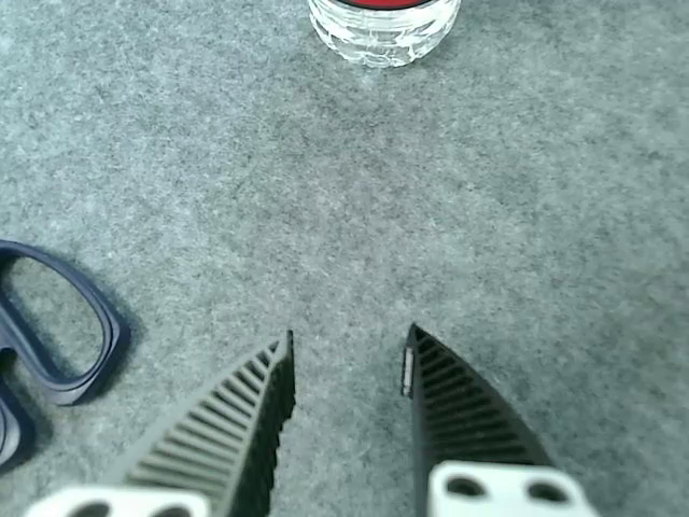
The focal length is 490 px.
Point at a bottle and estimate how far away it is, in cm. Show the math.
Location: (374, 32)
Edges: (319, 33), (446, 33)
Span in pixels = 446 − 319 = 127 px
Physical span ≈ 4.7 cm
Depth = focal length × physical span / span in pixels = 490 × 4.7 / 127 = 18.1 cm
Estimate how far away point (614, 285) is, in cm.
16.2
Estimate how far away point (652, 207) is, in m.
0.17
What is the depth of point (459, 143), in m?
0.18
